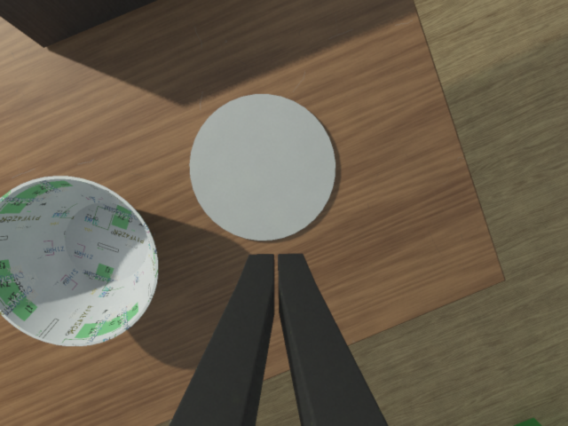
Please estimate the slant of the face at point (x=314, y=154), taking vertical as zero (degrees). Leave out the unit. 90
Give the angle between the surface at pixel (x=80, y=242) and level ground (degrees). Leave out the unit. 0
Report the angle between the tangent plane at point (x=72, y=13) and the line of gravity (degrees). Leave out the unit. 14
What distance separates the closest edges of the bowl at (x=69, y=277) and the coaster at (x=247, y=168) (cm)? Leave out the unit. 4
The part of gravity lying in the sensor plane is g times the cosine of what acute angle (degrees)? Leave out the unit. 80
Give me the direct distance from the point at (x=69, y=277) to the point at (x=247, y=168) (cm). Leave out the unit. 14
